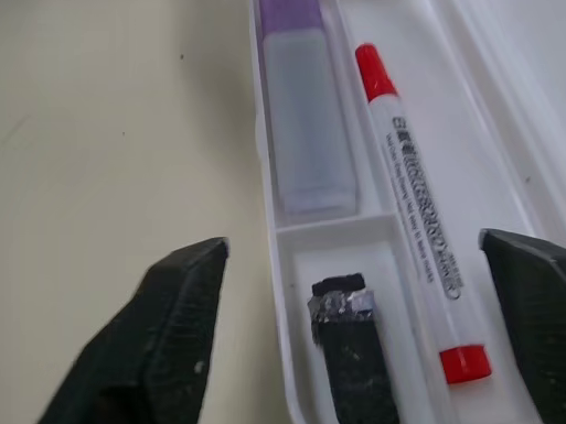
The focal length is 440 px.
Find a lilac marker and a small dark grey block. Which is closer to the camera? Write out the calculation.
Lilac marker: at (305, 127), depth ≈ 15.4 cm
Small dark grey block: at (351, 358), depth ≈ 12.1 cm
Compare the depths: 12.1 < 15.4
Closer to the camera: small dark grey block
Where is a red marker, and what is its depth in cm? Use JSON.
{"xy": [419, 214], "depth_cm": 14.0}
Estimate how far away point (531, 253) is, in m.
0.080
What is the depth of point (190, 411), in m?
0.072
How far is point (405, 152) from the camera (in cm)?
15.0
